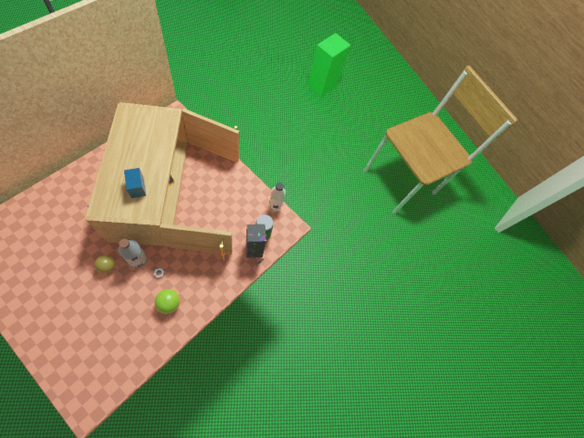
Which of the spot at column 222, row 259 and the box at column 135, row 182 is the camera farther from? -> spot at column 222, row 259
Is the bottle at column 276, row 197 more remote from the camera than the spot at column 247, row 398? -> No.
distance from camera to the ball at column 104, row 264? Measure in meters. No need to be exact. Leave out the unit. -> 1.2
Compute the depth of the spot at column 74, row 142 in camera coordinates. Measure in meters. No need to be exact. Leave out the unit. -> 1.4
